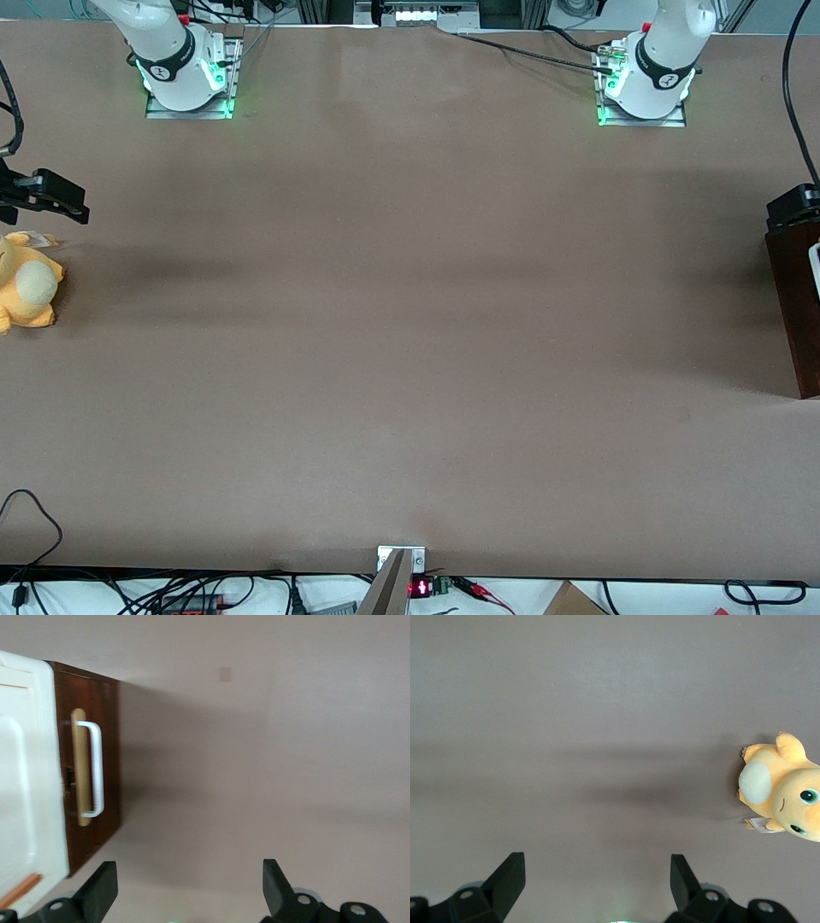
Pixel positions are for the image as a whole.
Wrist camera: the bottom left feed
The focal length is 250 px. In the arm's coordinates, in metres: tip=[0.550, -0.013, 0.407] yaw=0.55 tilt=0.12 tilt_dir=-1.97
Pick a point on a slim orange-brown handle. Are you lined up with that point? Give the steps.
Slim orange-brown handle: pixel (20, 891)
Going straight down, the gripper lands at: (218, 753)
Offset right in the picture ≈ -0.246 m
Offset up in the picture ≈ -0.137 m
Picture right, in the arm's axes = (cos(yaw), sin(yaw)) = (cos(0.55), sin(0.55)) = (0.853, 0.523)
Picture up, in the arm's axes = (-sin(yaw), cos(yaw)) = (-0.523, 0.853)
Move = offset right × picture right + offset up × picture up = -0.246 × (0.853, 0.523) + (-0.137) × (-0.523, 0.853) = (-0.138, -0.246) m
Target = tip + move = (0.550, -0.013) + (-0.138, -0.246) = (0.412, -0.259) m
Distance to move = √((-0.138)² + (-0.246)²) = 0.282 m
Lined up (within 0.02 m)? 0.282 ≥ 0.02, so no
